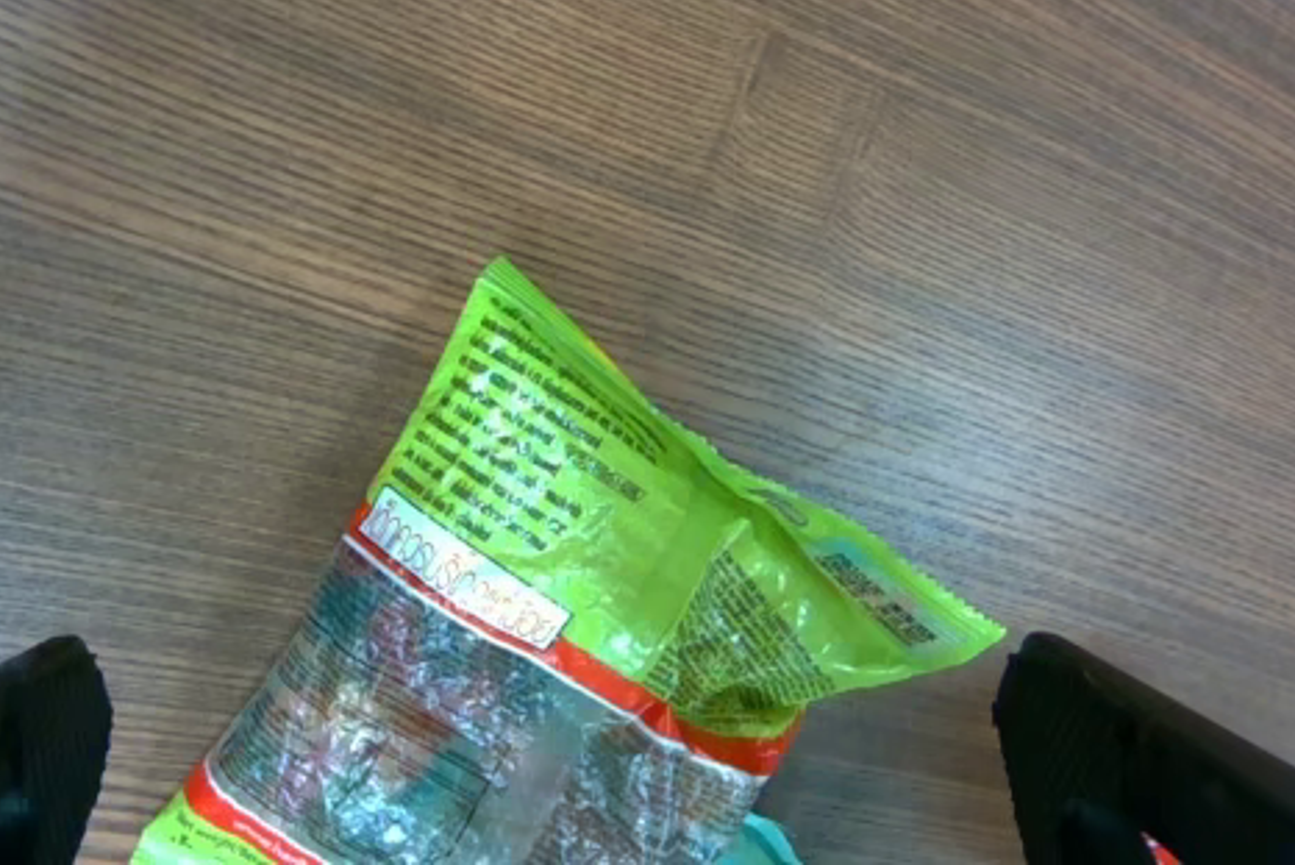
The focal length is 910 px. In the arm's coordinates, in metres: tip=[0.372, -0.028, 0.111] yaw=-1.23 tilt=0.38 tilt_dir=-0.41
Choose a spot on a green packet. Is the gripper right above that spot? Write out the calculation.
Green packet: at (596, 604)
Spot straight below the gripper: (422, 434)
Offset right in the picture ≈ 0.033 m
Offset up in the picture ≈ -0.033 m
Picture right, in the arm's axes = (cos(yaw), sin(yaw)) = (cos(-1.23), sin(-1.23)) = (0.334, -0.942)
Picture up, in the arm's axes = (-sin(yaw), cos(yaw)) = (0.942, 0.334)
Move = offset right × picture right + offset up × picture up = 0.033 × (0.334, -0.942) + (-0.033) × (0.942, 0.334) = (-0.020, -0.042) m
Goal = tip + move = (0.372, -0.028) + (-0.020, -0.042) = (0.352, -0.070) m
Length of the move = √((-0.020)² + (-0.042)²) = 0.047 m
Lined up (within 0.02 m)? 0.047 ≥ 0.02, so no
